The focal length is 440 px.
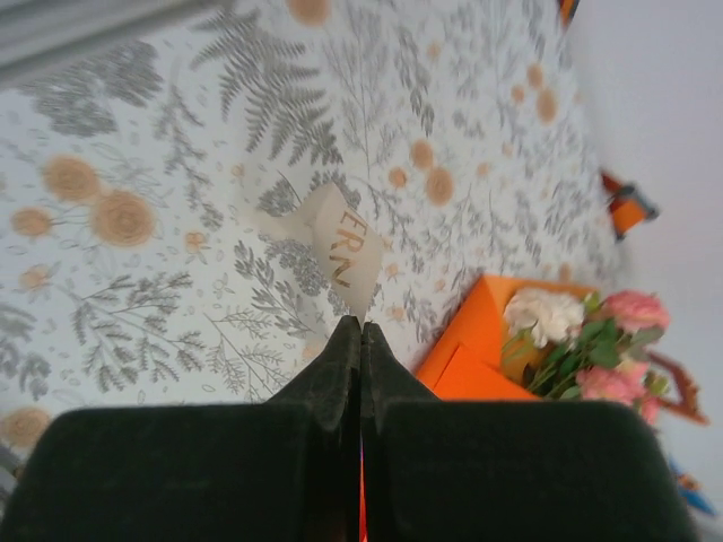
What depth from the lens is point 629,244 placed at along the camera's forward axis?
67.2cm

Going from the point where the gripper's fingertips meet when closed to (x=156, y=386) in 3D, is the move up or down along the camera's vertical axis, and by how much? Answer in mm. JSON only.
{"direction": "down", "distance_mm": 73}

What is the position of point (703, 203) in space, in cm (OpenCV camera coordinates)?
(44.4, -8.7, 56.2)

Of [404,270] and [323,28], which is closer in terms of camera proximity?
[323,28]

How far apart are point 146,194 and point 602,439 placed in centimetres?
35.3

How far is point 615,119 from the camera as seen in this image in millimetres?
583

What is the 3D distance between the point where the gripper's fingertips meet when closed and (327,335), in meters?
0.28

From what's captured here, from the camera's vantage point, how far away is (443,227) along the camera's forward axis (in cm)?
48.5

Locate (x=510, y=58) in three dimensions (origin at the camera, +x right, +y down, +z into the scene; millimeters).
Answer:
(177, -247, 507)

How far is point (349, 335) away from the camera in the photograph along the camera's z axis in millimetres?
123

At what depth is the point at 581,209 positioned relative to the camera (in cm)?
61.3

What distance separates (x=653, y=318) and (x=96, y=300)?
59.1 centimetres

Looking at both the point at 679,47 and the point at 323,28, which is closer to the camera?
the point at 323,28

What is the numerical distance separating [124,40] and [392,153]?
242 mm

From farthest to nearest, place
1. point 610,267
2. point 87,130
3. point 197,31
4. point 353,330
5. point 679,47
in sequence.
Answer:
point 610,267
point 679,47
point 197,31
point 87,130
point 353,330

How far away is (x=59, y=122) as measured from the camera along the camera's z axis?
297mm

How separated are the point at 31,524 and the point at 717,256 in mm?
751

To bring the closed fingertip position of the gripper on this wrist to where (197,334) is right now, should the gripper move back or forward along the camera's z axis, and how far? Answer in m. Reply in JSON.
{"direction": "forward", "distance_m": 0.212}

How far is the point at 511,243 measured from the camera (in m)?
0.55

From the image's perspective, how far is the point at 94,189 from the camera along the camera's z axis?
31.2 cm

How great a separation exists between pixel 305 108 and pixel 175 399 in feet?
0.88

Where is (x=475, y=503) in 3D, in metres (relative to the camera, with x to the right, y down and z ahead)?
(0.008, 0.015, 0.029)

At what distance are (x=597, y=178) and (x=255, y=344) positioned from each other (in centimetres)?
52.9

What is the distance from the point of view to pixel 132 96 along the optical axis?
317 mm

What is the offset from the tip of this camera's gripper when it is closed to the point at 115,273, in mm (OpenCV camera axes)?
(-180, -17, 176)

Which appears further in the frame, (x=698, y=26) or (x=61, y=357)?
(x=698, y=26)

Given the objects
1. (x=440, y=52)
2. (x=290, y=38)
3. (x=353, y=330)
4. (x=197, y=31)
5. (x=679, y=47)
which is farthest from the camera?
(x=679, y=47)
